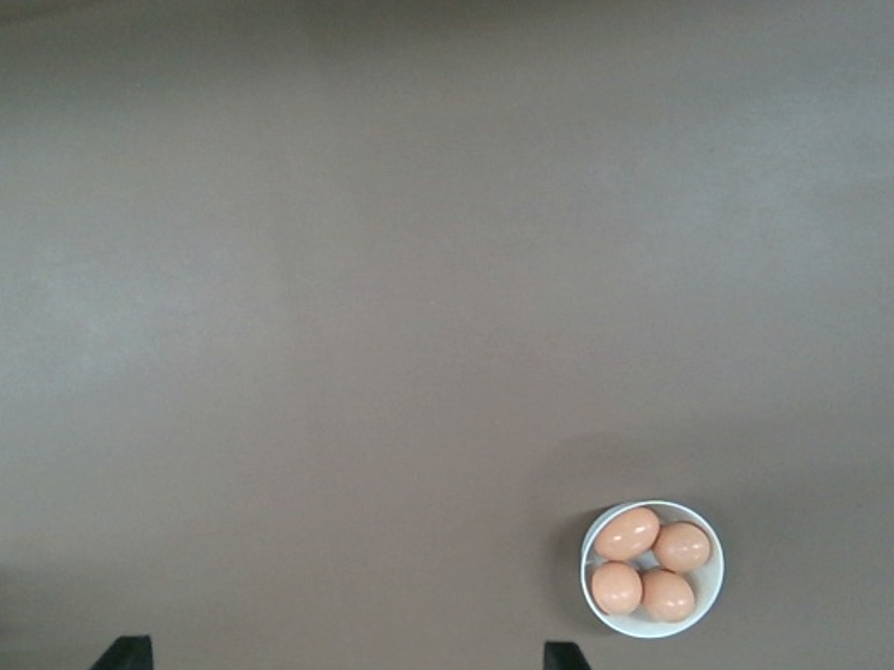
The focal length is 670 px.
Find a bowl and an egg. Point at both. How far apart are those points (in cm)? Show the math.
Bowl: pixel (708, 578), depth ≈ 55.5 cm
Egg: pixel (627, 535), depth ≈ 55.2 cm
Gap in the image plane ≈ 7.9 cm
Depth gap = 55.5 - 55.2 = 0.3 cm
Distance = √(gap in the image plane² + depth gap²) = √(7.9² + 0.3²) = 7.9 cm
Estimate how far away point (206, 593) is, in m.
0.609
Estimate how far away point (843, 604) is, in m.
0.593
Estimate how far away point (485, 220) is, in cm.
56.6
